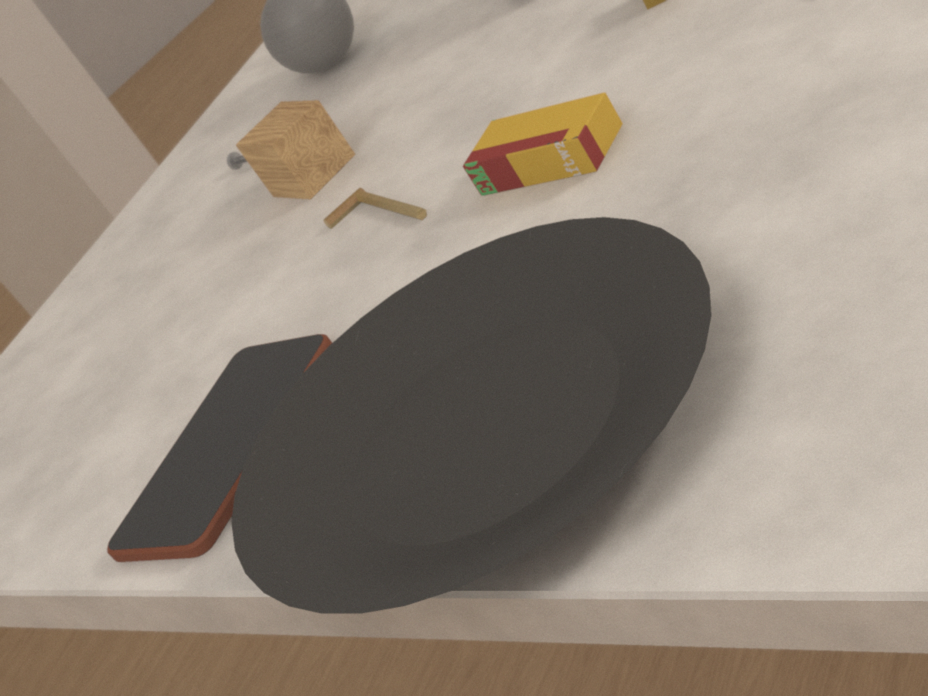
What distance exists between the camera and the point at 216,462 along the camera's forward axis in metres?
0.70

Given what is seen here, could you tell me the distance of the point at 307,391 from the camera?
2.253ft

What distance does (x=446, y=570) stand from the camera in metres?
0.54

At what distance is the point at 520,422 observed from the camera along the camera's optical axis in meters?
0.61

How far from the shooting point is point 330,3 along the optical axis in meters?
1.03

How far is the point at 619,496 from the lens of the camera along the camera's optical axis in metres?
0.55

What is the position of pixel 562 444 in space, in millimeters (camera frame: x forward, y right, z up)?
(582, 39, -38)

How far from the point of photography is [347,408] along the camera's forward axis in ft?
2.22

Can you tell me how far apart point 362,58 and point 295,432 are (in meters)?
0.45

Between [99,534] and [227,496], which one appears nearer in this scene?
[227,496]

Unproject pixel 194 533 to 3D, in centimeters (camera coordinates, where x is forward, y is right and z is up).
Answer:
(66.7, -12.2, -8.4)

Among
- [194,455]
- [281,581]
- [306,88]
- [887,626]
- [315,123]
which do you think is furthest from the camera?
[306,88]

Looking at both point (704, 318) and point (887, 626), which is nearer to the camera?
point (887, 626)

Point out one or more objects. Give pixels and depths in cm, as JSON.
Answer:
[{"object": "bolt", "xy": [235, 160], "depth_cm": 100.6}, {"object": "plate", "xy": [471, 415], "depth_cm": 63.0}]

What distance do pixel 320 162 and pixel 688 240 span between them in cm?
32.3

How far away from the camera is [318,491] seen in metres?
0.64

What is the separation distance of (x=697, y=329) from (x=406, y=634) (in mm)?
168

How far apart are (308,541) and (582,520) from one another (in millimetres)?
125
